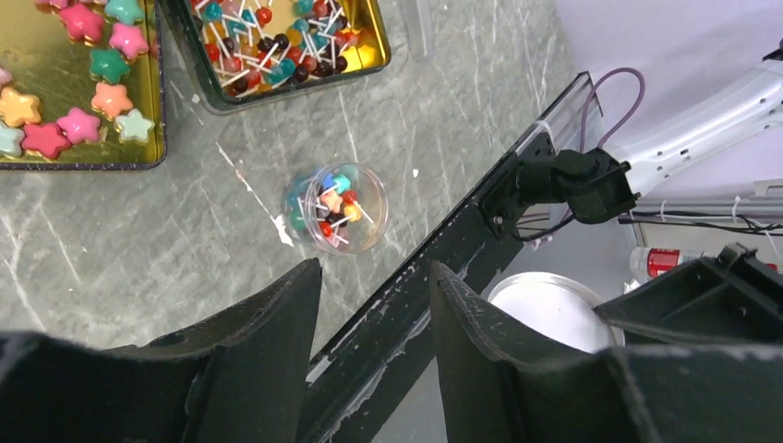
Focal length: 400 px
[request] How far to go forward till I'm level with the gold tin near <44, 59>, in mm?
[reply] 169 mm
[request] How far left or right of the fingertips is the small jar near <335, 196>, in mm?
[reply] 49 mm to the left
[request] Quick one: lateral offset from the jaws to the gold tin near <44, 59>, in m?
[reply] 0.227 m to the left
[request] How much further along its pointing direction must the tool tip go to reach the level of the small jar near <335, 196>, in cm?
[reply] 18.2 cm
